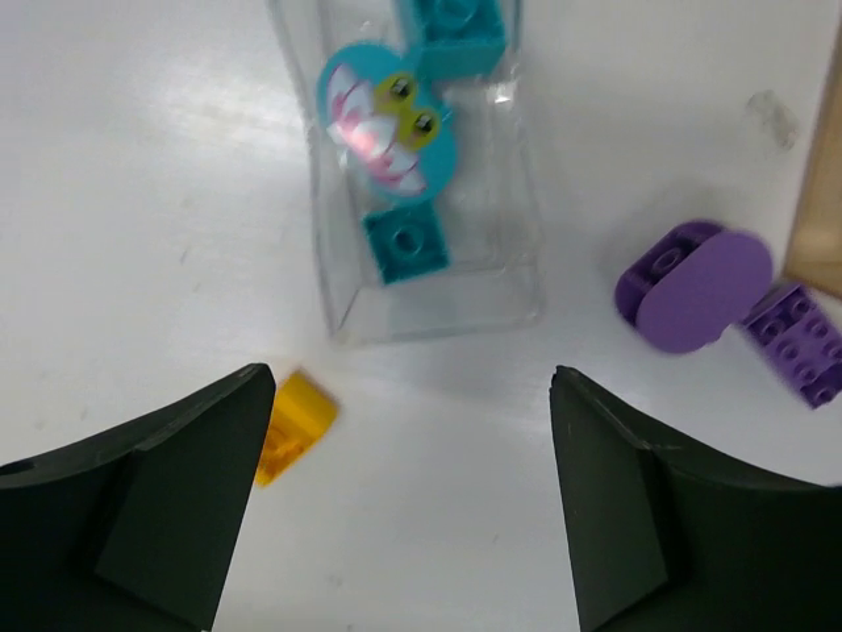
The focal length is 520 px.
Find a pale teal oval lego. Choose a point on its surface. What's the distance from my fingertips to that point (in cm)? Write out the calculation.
Where the fingertips would meet: pixel (399, 378), depth ≈ 14.9 cm
Pale teal oval lego: pixel (404, 174), depth ≈ 20.0 cm
Forward = object depth − fingertip depth = 20.0 − 14.9 = 5.1 cm
Right of the fingertips ≈ 0.0 cm
Down from the fingertips ≈ -7.3 cm
Straight-line distance = √(forward² + right² + down²) = √(5.1² + 0.0² + (-7.3)²) = 8.9 cm
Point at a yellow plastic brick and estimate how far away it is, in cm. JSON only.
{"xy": [305, 411], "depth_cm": 25.7}
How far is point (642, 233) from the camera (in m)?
0.24
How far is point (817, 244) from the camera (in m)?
0.24
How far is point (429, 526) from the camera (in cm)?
30.2
